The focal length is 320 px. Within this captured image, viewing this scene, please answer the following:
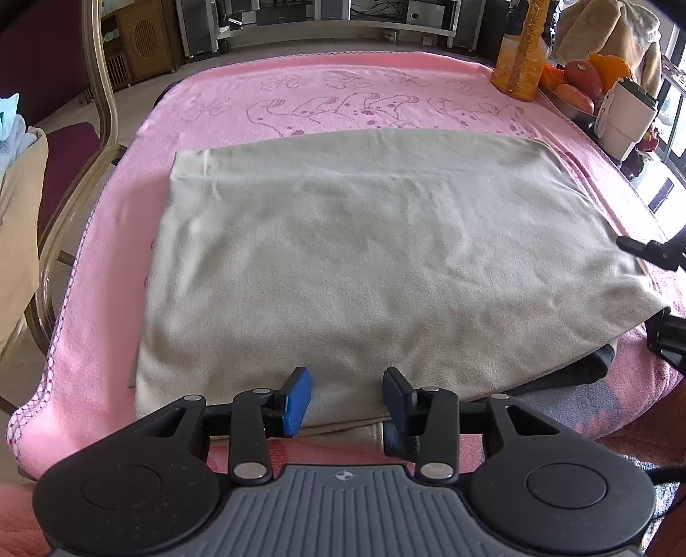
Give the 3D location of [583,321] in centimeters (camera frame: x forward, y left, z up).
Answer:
(17.7, -16.5, -1.3)

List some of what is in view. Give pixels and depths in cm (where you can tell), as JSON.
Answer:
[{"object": "white container", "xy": [626, 120]}, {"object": "orange bottle", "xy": [520, 46]}, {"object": "dark garment", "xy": [570, 377], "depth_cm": 16.9}, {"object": "pale beige cloth", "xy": [365, 256], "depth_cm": 20.7}, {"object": "pink towel", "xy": [299, 99], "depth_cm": 34.4}, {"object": "chair", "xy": [86, 150]}]

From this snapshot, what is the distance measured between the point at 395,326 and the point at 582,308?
0.141 metres

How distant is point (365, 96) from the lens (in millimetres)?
353

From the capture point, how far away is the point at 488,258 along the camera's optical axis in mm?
208

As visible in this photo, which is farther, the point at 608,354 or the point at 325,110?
the point at 325,110

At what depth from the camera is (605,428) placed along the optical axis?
0.151 metres

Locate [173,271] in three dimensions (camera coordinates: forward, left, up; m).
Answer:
(0.195, 0.118, 0.021)

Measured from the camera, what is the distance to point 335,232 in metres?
0.217

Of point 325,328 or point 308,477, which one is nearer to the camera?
point 308,477

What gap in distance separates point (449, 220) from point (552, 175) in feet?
0.586

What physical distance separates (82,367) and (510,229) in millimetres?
337

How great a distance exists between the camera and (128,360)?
17.0cm

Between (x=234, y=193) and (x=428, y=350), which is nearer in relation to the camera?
(x=428, y=350)

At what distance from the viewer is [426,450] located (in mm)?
68

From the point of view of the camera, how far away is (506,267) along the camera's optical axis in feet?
0.665

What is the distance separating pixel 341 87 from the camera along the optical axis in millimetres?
369

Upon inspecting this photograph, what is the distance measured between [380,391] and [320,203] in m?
0.145
